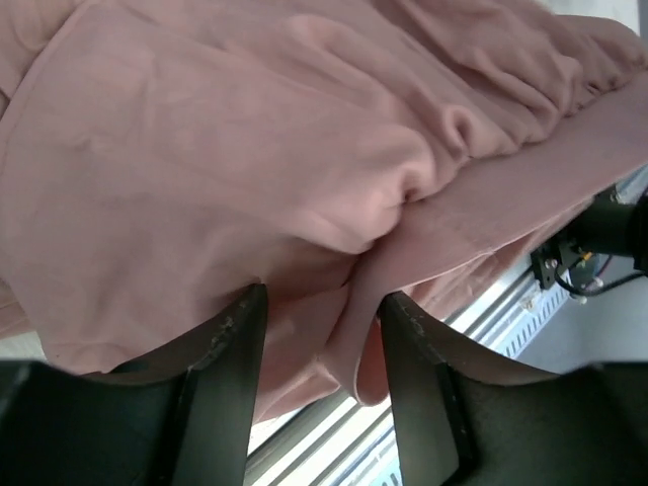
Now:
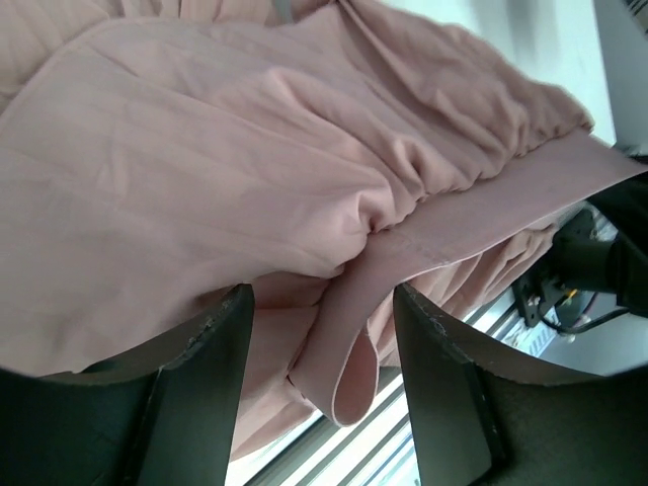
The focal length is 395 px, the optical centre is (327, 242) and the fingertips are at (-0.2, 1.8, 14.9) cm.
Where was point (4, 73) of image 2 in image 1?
[31, 30]
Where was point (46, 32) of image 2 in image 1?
out of view
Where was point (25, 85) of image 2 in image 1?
[50, 41]
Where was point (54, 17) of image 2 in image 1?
out of view
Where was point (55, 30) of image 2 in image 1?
out of view
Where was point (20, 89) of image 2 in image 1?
[45, 45]
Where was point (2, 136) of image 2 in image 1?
[34, 96]
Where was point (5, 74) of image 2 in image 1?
[31, 31]
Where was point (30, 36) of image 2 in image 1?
out of view
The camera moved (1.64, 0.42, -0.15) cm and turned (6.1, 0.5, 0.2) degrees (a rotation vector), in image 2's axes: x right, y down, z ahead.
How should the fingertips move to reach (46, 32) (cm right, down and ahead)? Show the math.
Same point in image 1: out of view, so can't triangulate
Estimated depth: about 18.7 cm
Right of the camera: about -13.5 cm
Down from the camera: about -10.0 cm
Offset = (right, down, depth) - fingertips = (-13.5, -10.0, 18.7) - (-0.2, 1.8, 14.9) = (-13.3, -11.8, 3.8) cm
Between the fingers? no
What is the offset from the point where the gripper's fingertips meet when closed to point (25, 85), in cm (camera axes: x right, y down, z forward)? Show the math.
Same point in image 1: (50, 41)
Lens distortion: small
Without the rotation = (50, 41) rotated by (-6.1, -0.5, -0.2) degrees = (57, 91)
Disparity in x = 57 - 25 = 32 px
Pixels from centre = 57 - 327 = -270 px
Depth = (focal length * move right - pixels from centre * move ahead) / disparity = (395 * 1.64 - (-270) * (-0.15)) / 32 = (647.8 - 40.5) / 32 = 607.3 / 32 = 19.0 cm
Right of the camera: about -14.7 cm
Down from the camera: about -7.6 cm
Offset = (right, down, depth) - fingertips = (-14.7, -7.6, 19.0) - (-0.2, 1.8, 14.9) = (-14.5, -9.4, 4.1) cm
Between the fingers? no
